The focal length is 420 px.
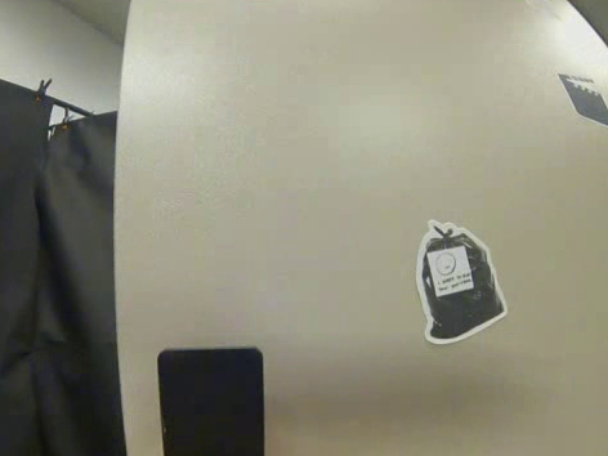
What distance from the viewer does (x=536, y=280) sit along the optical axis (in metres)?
0.16

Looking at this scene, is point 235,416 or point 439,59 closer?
point 235,416

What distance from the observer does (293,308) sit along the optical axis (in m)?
0.15

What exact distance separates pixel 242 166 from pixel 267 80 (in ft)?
0.17

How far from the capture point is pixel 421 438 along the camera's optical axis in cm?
14.0

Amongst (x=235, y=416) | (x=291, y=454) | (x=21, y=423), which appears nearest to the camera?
(x=235, y=416)

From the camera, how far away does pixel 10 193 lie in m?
0.82

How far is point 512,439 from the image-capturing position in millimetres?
144

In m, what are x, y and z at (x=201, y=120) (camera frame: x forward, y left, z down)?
(0.170, 0.041, -0.054)

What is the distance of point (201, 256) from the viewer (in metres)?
0.15

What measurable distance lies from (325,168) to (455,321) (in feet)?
0.28

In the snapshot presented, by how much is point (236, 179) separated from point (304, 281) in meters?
0.05

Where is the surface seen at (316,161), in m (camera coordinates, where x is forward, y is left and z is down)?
(0.167, -0.006, -0.031)

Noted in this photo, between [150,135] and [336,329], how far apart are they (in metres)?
0.12

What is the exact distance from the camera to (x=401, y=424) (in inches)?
5.56

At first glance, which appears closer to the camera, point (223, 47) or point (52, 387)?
point (223, 47)

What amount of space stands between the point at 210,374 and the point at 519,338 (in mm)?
130

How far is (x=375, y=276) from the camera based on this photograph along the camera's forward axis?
0.514 ft

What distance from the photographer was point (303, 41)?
0.18 metres

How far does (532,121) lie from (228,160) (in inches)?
6.01

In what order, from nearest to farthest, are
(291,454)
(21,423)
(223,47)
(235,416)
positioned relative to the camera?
(235,416), (291,454), (223,47), (21,423)

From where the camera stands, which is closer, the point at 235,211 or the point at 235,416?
the point at 235,416

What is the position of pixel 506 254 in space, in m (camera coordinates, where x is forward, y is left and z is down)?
(0.165, -0.088, 0.007)
